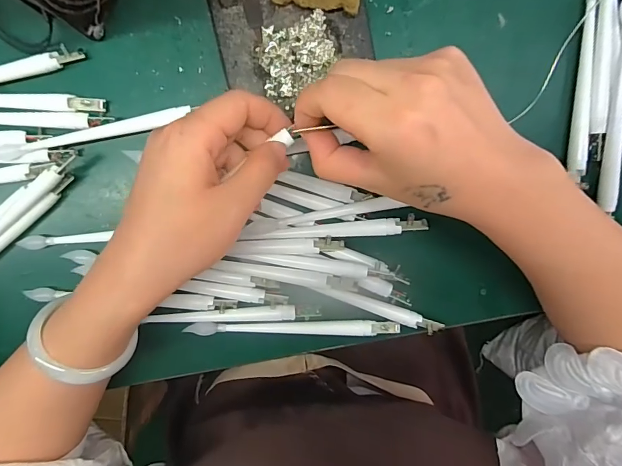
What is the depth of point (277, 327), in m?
0.299
